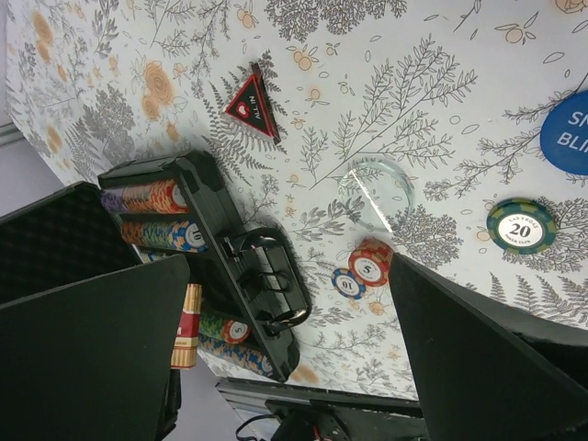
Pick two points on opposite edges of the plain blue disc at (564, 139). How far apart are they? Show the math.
Real size ≈ 4.1 cm
Edge pixels: (564, 100), (564, 170)
Apparent size = 170 - 100 = 70 px
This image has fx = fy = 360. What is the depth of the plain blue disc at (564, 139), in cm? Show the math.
Depth = focal length * real size / apparent size = 360 * 4.1 / 70 = 21.1 cm
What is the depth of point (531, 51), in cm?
19.4
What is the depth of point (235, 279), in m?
0.42
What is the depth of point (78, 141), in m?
0.58
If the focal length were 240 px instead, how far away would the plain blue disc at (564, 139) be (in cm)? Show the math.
Depth = focal length * real size / apparent size = 240 * 4.1 / 70 = 14.1 cm
